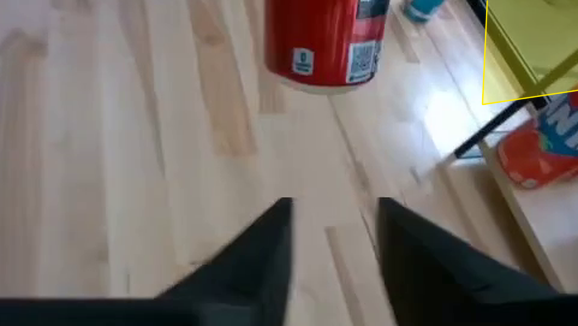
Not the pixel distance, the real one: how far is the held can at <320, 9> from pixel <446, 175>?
322 mm
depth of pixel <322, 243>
352 mm
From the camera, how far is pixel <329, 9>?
178 mm
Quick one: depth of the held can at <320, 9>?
179 mm
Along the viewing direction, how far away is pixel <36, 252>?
281 mm
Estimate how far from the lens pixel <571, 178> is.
425 mm
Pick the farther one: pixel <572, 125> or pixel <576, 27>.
pixel <576, 27>
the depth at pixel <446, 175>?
441 mm
